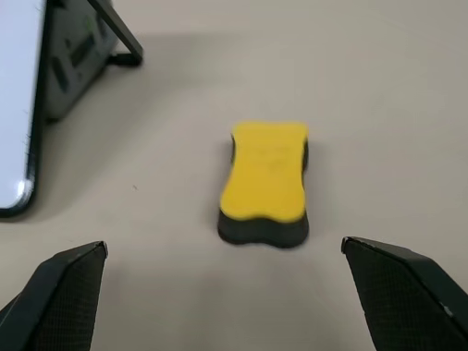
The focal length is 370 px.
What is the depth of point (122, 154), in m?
0.186
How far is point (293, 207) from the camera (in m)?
0.136
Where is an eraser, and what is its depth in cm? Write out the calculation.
Pixel: (264, 184)
Edge pixels: (225, 185), (303, 185)
Span in the image = 303 - 225 = 78 px
Real span ≈ 3.1 cm
Depth = focal length · real span / span in the image = 370 · 3.1 / 78 = 14.7 cm
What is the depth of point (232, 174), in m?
0.150
